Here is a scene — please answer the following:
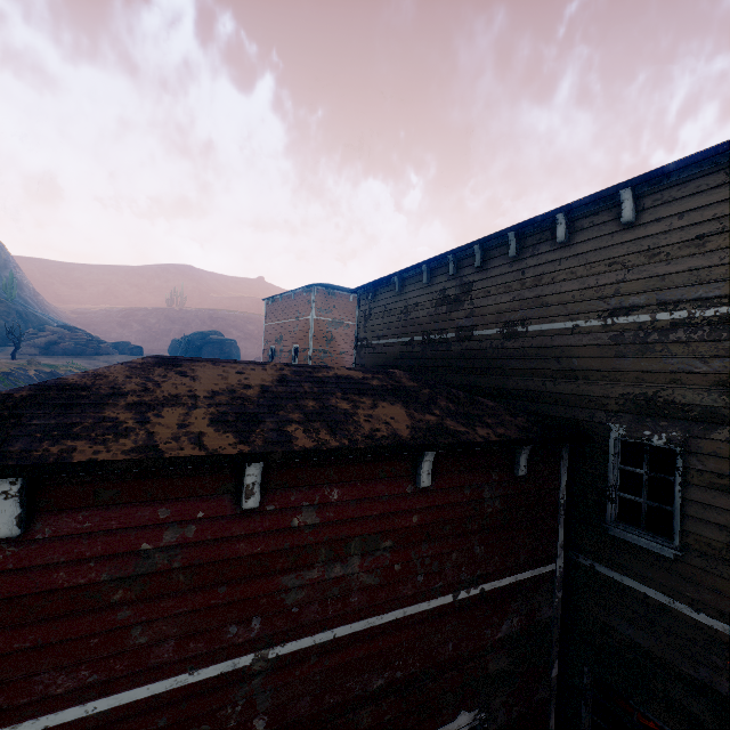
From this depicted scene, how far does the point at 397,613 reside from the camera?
14.7 feet

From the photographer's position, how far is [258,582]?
3.70 m

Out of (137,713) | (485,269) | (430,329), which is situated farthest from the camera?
(430,329)

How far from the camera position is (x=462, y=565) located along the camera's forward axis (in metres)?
4.98

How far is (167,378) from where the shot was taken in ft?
14.5

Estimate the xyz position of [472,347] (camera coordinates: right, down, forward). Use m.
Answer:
(2.56, -0.42, 8.68)

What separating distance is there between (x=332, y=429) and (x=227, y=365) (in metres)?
2.05

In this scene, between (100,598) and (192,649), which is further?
(192,649)

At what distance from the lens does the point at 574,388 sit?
643 cm

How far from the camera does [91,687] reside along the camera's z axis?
307 centimetres

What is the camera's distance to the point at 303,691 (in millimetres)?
3932

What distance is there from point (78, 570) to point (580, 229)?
8232 mm

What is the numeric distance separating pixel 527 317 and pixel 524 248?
1.48 meters

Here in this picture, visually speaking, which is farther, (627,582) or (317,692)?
(627,582)

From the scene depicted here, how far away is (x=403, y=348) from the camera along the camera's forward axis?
11.3 meters

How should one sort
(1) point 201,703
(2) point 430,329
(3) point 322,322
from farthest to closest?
(3) point 322,322 → (2) point 430,329 → (1) point 201,703

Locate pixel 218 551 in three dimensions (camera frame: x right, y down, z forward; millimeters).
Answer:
(-1412, 1796, 3516)

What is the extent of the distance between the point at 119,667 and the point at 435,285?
9.39 metres

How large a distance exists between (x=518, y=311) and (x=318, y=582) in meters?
6.23

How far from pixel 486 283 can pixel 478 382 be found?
2298 mm

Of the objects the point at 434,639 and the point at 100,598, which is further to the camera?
the point at 434,639

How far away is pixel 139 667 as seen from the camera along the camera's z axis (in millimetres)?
3217

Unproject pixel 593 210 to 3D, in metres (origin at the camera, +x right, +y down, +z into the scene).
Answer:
(3.96, -2.68, 6.32)
